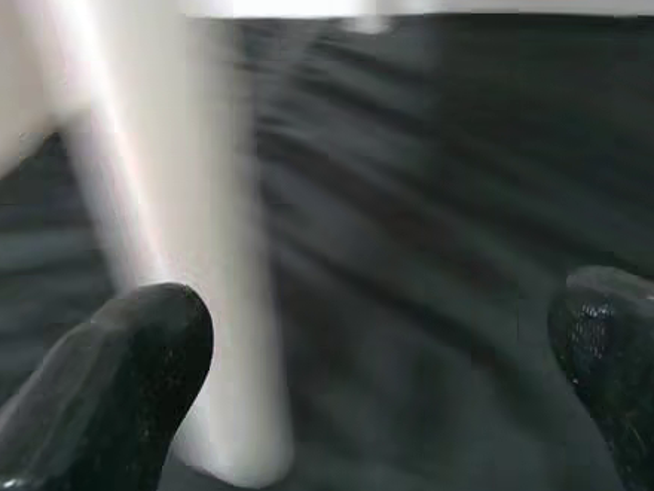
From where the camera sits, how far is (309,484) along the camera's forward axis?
192 millimetres

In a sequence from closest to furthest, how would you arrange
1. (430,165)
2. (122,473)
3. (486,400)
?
(122,473) < (486,400) < (430,165)

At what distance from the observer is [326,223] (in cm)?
30.1

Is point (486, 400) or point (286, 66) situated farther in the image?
point (286, 66)

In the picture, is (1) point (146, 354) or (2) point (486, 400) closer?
(1) point (146, 354)

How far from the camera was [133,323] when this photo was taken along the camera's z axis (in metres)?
0.079

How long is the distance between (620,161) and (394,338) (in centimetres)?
18.6

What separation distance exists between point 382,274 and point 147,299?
0.188 metres

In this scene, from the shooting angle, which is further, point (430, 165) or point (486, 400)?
point (430, 165)

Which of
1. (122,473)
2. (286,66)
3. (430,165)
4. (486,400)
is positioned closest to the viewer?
(122,473)

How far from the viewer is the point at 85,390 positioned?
0.067m

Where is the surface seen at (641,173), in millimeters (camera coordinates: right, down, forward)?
(170, -39, 322)

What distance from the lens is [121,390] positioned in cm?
7.2

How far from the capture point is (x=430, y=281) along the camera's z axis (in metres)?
0.263

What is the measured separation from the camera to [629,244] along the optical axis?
0.276 meters

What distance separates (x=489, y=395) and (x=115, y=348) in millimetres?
168

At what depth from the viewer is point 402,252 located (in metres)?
0.281

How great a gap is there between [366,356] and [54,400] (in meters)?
0.173

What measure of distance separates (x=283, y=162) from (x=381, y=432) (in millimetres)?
186

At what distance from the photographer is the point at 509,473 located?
0.623 feet

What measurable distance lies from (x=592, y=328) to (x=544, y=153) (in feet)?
0.910

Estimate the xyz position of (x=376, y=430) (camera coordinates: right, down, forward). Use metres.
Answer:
(0.017, 0.062, 0.205)

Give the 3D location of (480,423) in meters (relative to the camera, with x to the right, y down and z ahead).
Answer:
(0.052, 0.060, 0.205)
